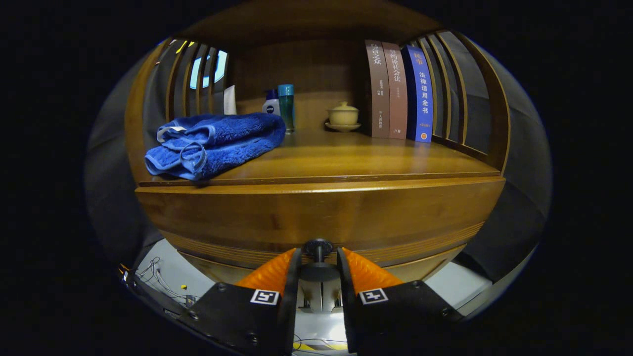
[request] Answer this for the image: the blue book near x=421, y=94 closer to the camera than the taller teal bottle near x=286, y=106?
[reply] yes
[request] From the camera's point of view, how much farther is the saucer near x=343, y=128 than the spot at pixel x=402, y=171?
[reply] 215 millimetres
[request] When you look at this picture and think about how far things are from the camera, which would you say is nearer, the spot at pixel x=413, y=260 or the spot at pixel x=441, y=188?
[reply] the spot at pixel x=441, y=188
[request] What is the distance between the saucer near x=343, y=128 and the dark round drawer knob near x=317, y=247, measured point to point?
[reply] 302 millimetres
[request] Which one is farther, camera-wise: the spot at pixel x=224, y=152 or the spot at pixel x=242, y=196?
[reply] the spot at pixel x=224, y=152
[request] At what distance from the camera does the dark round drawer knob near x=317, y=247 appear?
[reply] 125 millimetres
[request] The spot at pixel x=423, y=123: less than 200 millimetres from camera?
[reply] no
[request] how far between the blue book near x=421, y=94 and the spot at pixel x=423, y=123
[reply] 71 millimetres
